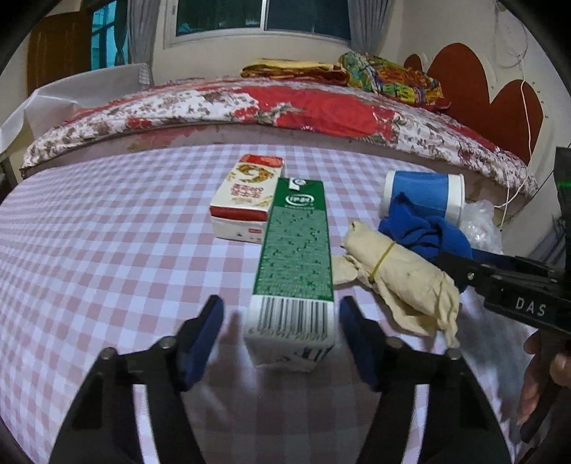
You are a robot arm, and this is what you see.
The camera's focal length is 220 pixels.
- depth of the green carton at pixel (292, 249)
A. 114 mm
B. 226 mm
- A
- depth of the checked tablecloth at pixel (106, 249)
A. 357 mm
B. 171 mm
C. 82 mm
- B
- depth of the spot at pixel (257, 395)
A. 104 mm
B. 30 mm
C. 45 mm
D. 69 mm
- A
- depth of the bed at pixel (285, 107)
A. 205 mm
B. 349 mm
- B
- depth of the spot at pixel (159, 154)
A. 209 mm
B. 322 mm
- B
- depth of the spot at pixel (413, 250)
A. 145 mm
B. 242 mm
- A
